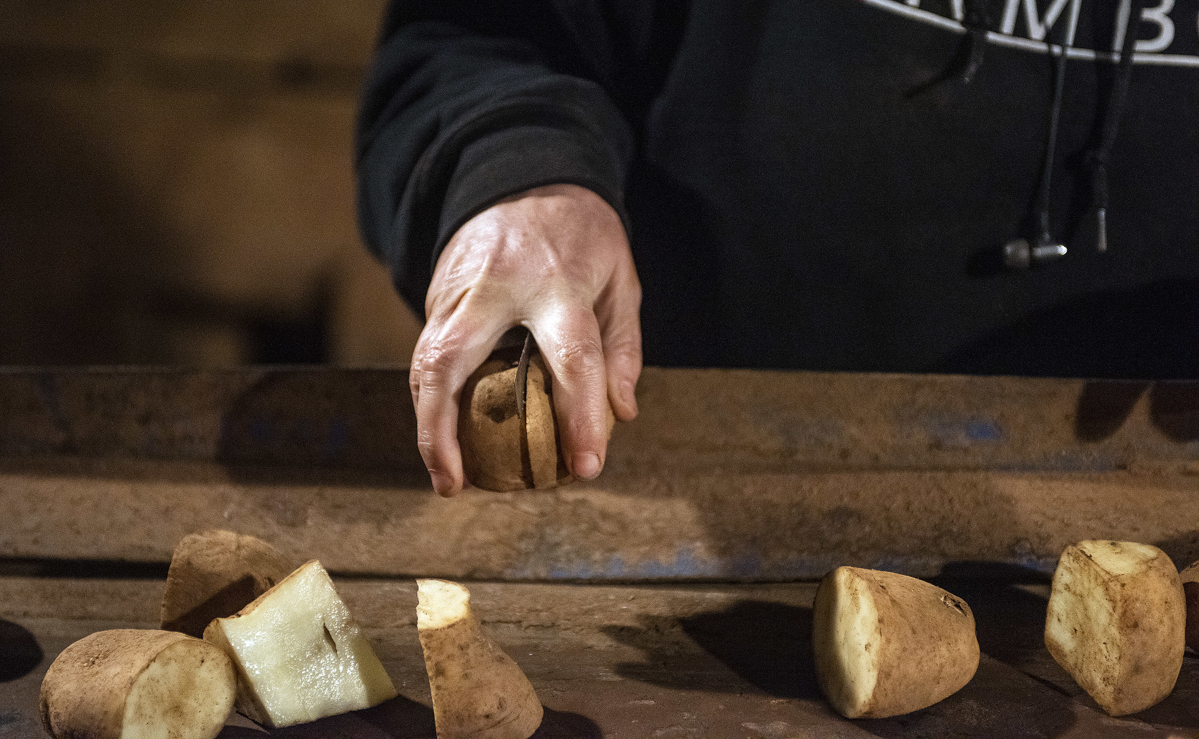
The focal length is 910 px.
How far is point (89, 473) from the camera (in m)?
0.442
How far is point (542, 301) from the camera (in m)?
0.340
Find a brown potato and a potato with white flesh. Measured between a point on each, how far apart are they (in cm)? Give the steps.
Brown potato: pixel (1118, 623), depth ≈ 30.2 cm
Potato with white flesh: pixel (300, 654), depth ≈ 30.6 cm
Difference across the image ≈ 27.3 cm
Depth difference = 30.6 − 30.2 = 0.4 cm
Straight-line distance = √(difference across the image² + depth difference²) = √(27.3² + 0.4²) = 27.3 cm
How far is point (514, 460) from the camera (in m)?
0.331
